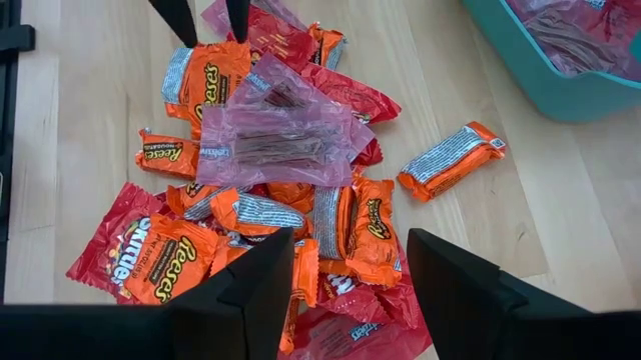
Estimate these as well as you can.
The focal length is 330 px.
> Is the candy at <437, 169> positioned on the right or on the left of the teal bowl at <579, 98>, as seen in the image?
Left.
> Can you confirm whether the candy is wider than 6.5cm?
No.
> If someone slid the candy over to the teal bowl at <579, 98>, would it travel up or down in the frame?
Up.
